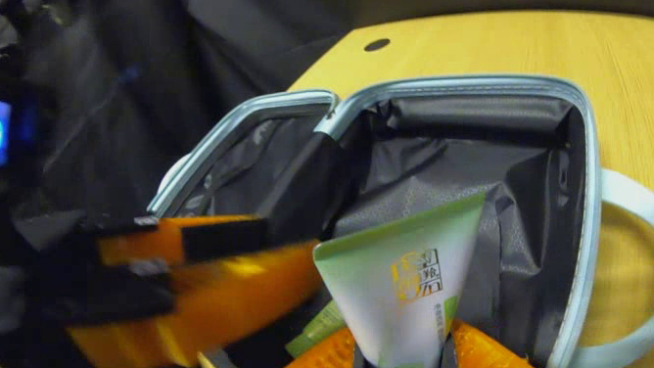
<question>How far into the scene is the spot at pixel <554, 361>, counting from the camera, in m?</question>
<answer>Its depth is about 0.096 metres.</answer>
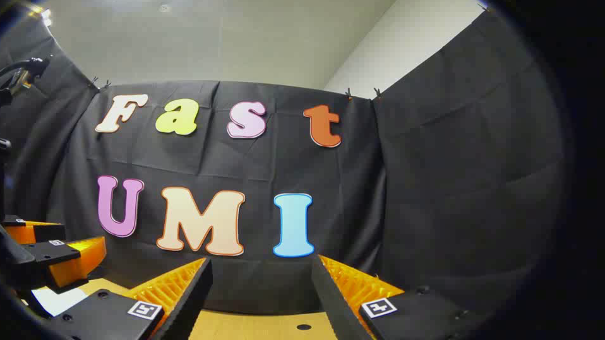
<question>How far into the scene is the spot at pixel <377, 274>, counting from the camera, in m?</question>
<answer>Its depth is about 0.832 metres.</answer>
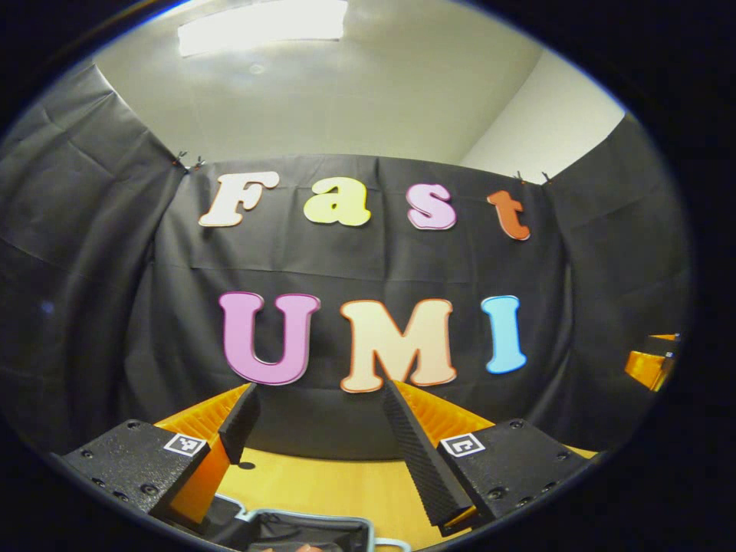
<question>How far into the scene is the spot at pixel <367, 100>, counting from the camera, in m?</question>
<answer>Its depth is about 1.553 metres.</answer>
